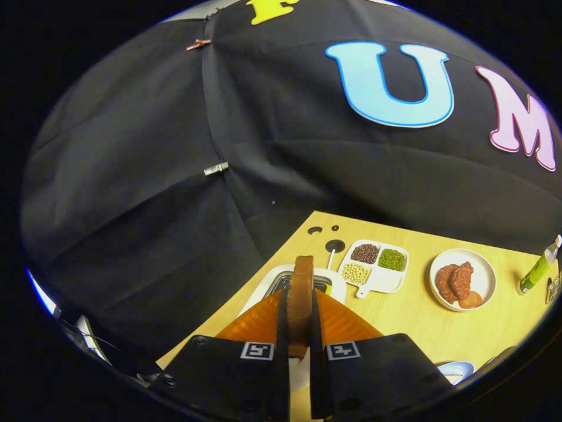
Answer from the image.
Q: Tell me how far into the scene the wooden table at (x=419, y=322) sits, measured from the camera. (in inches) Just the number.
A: 9.2
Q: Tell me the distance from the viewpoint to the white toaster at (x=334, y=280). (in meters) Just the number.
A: 0.227
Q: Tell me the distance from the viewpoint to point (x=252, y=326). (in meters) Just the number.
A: 0.090
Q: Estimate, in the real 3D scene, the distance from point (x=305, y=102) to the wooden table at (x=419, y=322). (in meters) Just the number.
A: 0.691
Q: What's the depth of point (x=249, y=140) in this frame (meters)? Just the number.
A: 0.679
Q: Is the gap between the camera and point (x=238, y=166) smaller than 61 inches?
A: yes
